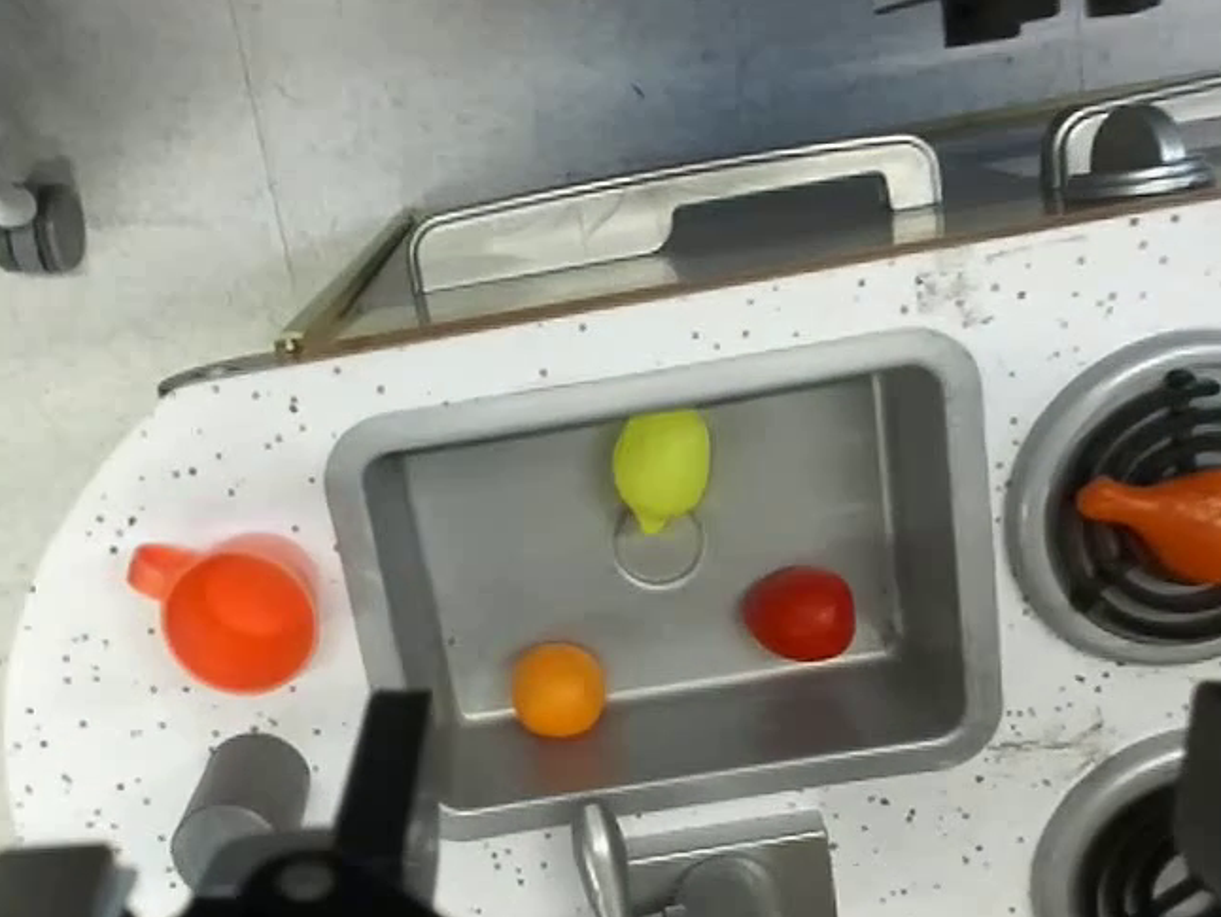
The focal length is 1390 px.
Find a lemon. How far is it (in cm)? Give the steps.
Location: (664, 443)
Edges: (613, 471), (709, 471)
Span in the image = 709 − 613 = 96 px
Real span ≈ 3.9 cm
Distance from the camera = focal length × real span / span in the image = 1390 × 3.9 / 96 = 56.5 cm
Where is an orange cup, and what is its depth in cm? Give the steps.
Location: (235, 590)
Edges: (161, 622), (314, 608)
Span in the image = √((314 − 161)² + (622 − 608)²) = 154 px
Real span ≈ 5.4 cm
Distance from the camera = focal length × real span / span in the image = 1390 × 5.4 / 154 = 48.7 cm
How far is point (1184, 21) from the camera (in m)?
1.01
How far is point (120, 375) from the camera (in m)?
1.08
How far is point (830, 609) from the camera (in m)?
0.59
